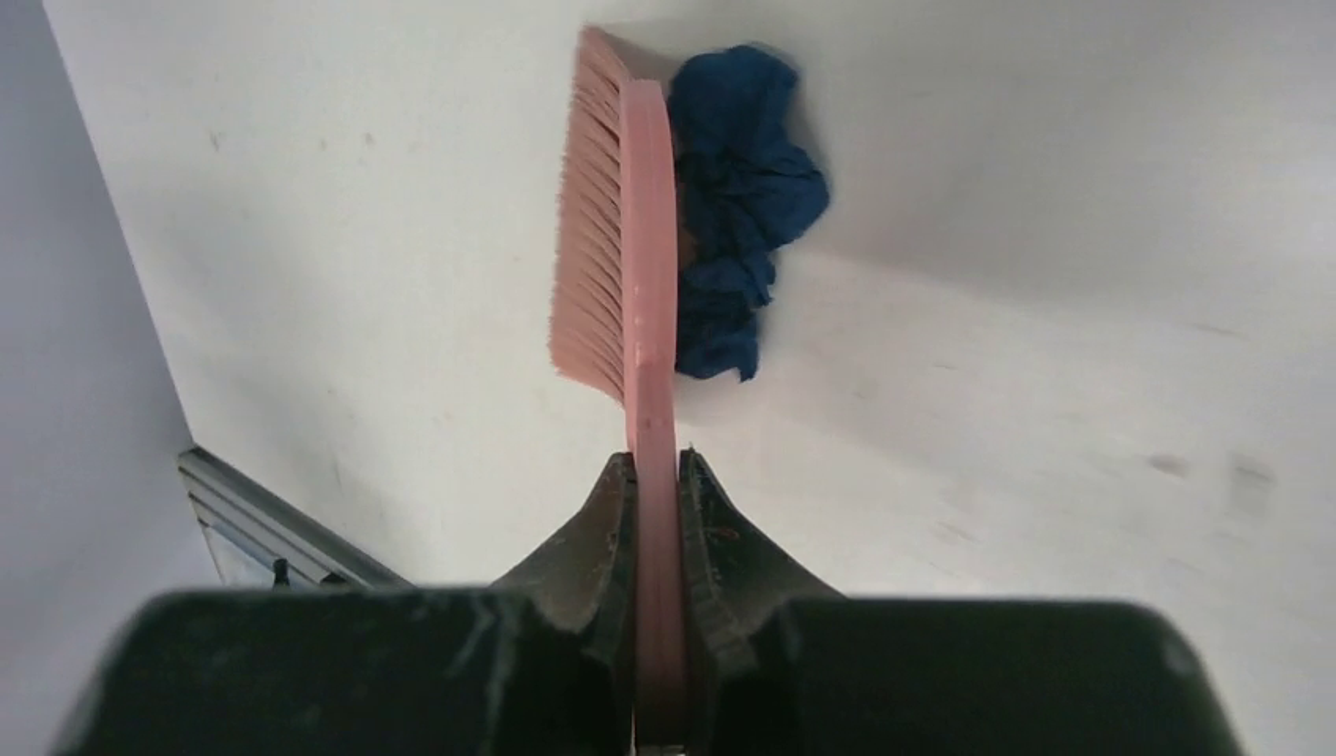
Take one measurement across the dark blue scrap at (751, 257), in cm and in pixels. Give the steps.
Real span ≈ 9.4 cm
Edge pixels: (745, 46), (755, 372)
Span in pixels = √((755 - 745)² + (372 - 46)²) = 326 px
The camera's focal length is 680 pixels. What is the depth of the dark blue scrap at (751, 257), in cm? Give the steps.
Distance = focal length × real span / span in pixels = 680 × 9.4 / 326 = 19.6 cm
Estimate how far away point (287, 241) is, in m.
0.35
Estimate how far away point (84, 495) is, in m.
0.54
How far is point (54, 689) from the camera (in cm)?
56.6
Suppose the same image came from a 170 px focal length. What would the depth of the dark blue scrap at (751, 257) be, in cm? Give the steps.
Distance = focal length × real span / span in pixels = 170 × 9.4 / 326 = 4.9 cm
